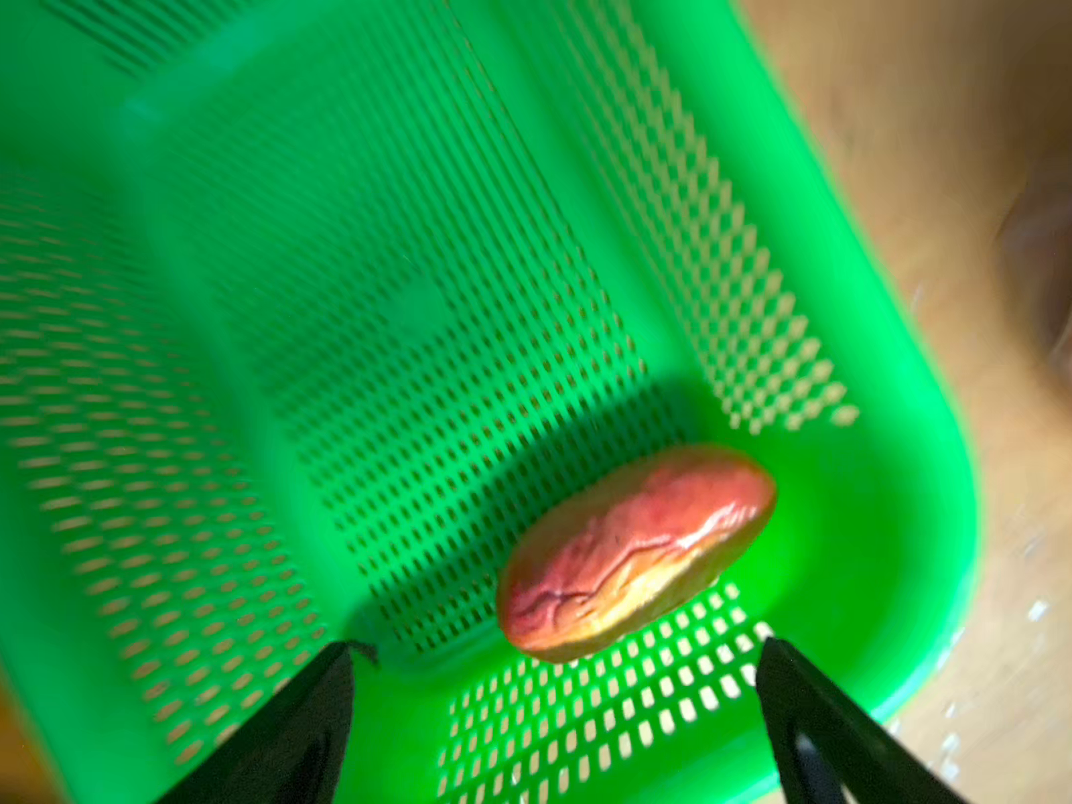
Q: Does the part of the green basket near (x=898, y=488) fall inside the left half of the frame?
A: no
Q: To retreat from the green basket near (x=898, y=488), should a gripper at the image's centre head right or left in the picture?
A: left
